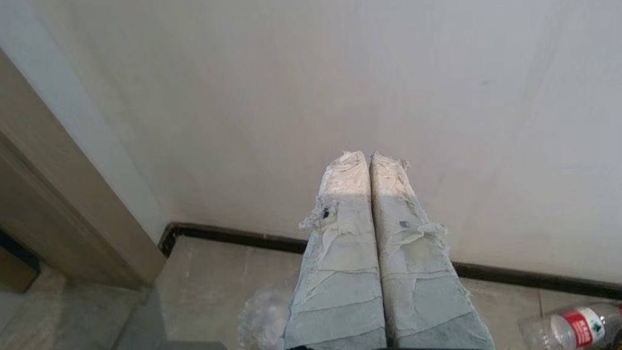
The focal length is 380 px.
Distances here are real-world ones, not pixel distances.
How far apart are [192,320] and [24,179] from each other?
0.41 m

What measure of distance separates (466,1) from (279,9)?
206 mm

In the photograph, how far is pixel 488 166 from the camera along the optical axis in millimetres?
553

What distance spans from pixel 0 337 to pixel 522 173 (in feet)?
3.40

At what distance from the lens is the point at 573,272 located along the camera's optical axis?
28.21 inches

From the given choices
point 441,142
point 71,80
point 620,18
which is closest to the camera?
point 620,18

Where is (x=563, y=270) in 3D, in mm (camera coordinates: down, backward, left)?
(190, -716, -501)

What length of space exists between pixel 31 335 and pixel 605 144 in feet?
3.52

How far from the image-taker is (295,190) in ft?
2.35

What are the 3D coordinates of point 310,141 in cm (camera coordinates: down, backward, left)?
(-5.1, -60.3, -0.1)

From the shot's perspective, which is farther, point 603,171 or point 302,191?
point 302,191

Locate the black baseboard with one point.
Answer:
(546, 279)

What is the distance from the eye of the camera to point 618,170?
19.85 inches

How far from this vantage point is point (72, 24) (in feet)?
1.78

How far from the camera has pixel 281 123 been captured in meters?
0.59

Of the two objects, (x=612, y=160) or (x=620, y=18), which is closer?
(x=620, y=18)

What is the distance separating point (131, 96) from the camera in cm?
62.3

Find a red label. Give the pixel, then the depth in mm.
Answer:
(577,328), 649 mm

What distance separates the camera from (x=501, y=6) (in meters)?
0.39
